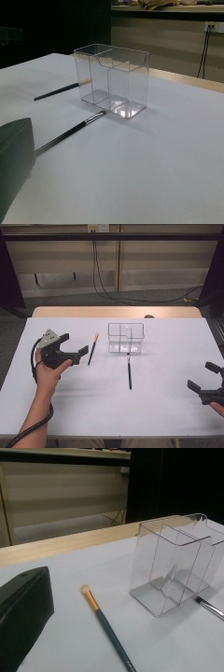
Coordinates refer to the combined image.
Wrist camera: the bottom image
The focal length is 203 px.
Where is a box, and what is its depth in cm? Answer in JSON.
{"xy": [175, 562], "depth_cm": 21.2}
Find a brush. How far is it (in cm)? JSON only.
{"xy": [105, 627], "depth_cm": 22.0}
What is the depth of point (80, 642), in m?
0.21
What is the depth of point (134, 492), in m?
1.34
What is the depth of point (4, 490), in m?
1.20
